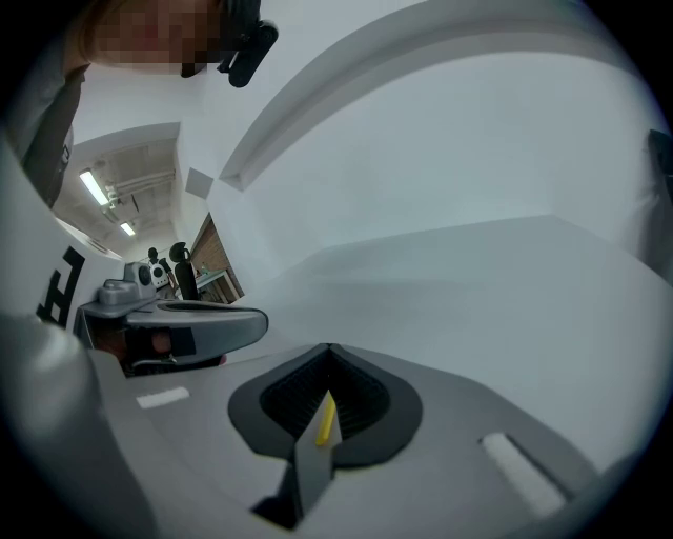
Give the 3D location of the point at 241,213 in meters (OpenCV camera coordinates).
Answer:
(-0.712, -0.414, 1.063)

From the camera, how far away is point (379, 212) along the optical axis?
0.612 meters

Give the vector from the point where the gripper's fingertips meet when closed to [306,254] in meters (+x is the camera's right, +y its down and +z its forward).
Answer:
(-0.171, -0.137, 0.845)

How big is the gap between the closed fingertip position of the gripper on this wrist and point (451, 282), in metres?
0.264

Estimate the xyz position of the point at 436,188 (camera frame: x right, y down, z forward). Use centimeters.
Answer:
(34.6, -27.1, 45.8)

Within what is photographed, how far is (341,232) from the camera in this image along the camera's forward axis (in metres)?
0.752

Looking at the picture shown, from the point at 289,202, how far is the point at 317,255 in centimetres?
36.2

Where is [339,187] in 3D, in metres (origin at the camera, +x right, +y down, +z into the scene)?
(0.015, -0.352, 0.654)

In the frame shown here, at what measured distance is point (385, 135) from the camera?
1.506 ft

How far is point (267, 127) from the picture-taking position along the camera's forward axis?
62.7cm

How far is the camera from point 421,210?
0.521m

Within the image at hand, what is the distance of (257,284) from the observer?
3.813 feet

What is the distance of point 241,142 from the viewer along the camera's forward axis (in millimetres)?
656

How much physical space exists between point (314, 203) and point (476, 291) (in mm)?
739

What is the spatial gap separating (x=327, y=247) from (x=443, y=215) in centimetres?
55.5

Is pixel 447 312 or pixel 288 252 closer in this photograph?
pixel 447 312

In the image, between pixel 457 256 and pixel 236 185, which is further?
pixel 236 185

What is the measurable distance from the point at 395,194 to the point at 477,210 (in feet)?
0.968

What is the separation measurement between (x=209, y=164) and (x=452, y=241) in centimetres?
148.8

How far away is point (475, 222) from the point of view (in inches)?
16.93

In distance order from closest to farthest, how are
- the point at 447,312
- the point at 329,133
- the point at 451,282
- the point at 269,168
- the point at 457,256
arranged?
1. the point at 447,312
2. the point at 451,282
3. the point at 457,256
4. the point at 329,133
5. the point at 269,168

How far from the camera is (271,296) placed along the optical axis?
0.464 metres

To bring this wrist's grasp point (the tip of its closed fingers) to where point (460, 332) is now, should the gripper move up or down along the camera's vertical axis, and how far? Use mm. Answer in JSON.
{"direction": "down", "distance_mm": 28}

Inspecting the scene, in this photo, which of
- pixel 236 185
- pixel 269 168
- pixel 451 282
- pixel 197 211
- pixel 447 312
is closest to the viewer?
pixel 447 312

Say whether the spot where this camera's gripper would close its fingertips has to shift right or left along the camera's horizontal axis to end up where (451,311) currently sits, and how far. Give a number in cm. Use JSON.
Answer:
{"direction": "right", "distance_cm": 17.6}

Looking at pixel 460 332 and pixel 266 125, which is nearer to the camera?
pixel 460 332

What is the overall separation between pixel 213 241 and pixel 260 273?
143.3 cm
